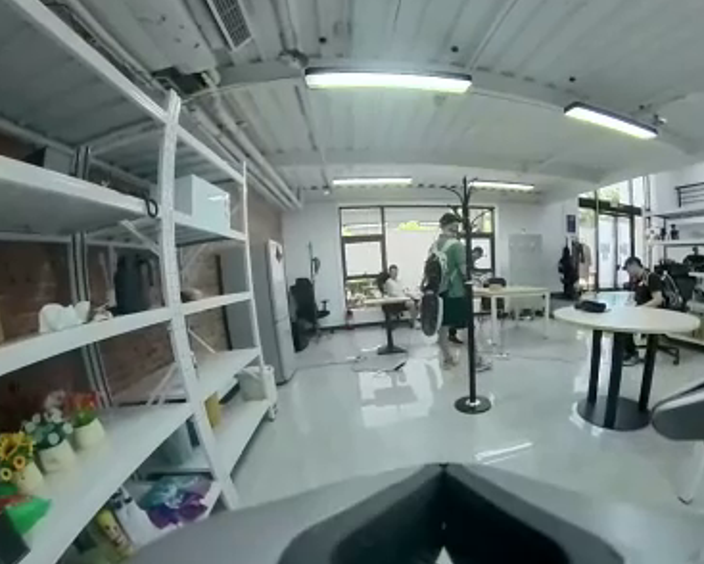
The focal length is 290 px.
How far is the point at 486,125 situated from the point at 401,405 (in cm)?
339.6

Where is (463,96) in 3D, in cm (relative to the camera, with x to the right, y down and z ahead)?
(102.5, -198.3, 268.8)

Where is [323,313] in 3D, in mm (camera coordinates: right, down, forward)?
(-568, 608, 5788)

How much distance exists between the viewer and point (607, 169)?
146.95 inches

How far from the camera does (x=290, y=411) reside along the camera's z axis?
240.3cm

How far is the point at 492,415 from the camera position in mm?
1756

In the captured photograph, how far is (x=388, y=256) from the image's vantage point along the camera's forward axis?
5.752 meters

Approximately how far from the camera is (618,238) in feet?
13.698

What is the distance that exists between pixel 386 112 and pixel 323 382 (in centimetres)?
305.1

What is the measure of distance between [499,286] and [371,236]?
277.7 cm

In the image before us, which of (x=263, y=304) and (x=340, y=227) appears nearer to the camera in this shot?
(x=263, y=304)

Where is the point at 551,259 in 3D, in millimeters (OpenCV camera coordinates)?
(3732, -549, 4679)

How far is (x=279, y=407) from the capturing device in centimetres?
249.9

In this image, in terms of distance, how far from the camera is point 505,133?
130.65 inches

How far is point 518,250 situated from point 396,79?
4.040m

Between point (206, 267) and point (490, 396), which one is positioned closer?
point (490, 396)

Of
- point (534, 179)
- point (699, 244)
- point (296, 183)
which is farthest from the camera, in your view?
point (296, 183)

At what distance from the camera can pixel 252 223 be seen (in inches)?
176.41

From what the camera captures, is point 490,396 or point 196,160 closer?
point 196,160

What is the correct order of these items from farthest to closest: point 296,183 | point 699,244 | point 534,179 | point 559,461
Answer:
point 296,183, point 534,179, point 699,244, point 559,461

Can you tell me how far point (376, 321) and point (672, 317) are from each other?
5.173 meters

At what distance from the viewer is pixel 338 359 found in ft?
12.630

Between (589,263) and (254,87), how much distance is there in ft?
18.948
